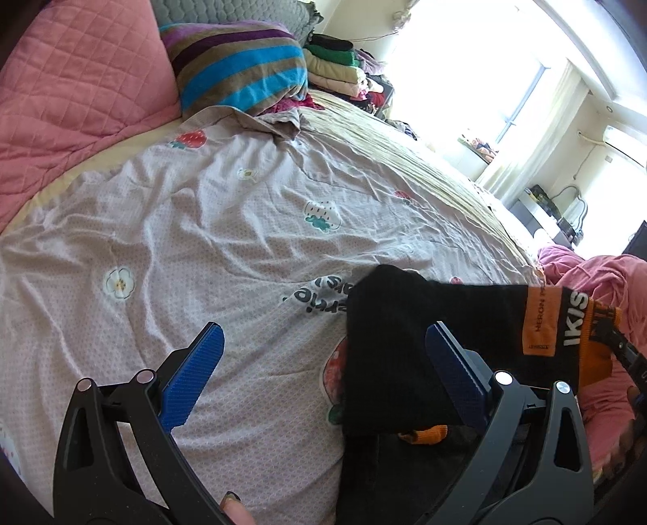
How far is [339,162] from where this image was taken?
0.53 meters

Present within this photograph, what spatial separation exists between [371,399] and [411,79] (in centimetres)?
288.4

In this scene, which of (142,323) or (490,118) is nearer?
(142,323)

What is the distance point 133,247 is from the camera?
187 millimetres

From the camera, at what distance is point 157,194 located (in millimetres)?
248

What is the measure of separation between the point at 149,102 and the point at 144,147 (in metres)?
0.12

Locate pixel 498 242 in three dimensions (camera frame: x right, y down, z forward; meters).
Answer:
(0.572, -0.049, 0.665)

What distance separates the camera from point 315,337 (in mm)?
232

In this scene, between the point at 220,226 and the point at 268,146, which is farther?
the point at 268,146

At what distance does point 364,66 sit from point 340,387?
2.12 metres

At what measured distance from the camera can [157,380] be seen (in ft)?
0.20

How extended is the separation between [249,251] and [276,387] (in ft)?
0.48

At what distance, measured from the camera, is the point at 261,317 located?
221 millimetres

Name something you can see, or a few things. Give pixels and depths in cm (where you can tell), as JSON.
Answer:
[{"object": "strawberry-print sheet", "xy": [226, 226], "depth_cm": 26.9}, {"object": "pink quilted pillow", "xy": [77, 77]}, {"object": "striped blanket", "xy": [238, 65], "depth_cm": 42.6}, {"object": "orange waistband", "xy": [596, 351]}]

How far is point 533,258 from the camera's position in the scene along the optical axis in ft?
3.06

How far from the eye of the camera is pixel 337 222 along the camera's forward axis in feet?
1.23

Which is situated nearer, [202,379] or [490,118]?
[202,379]

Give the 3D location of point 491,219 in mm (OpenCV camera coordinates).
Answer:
(792, -178, 974)
